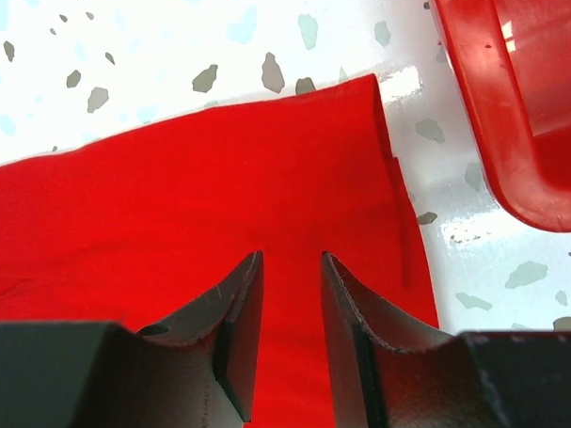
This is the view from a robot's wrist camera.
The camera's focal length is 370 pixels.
- In this image, is the spot at pixel (483, 31) over 200 mm away from the camera? Return a boolean.
- False
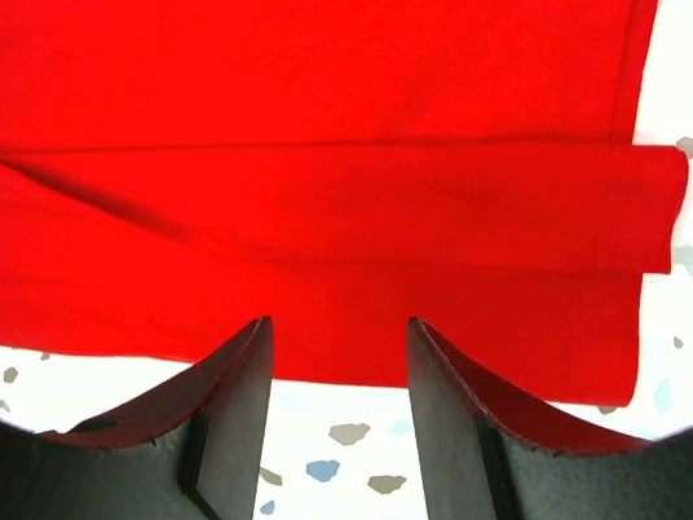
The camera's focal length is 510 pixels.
- In this image, is the spot at pixel (115, 263) over 200 mm away from the camera? Return a boolean.
- True
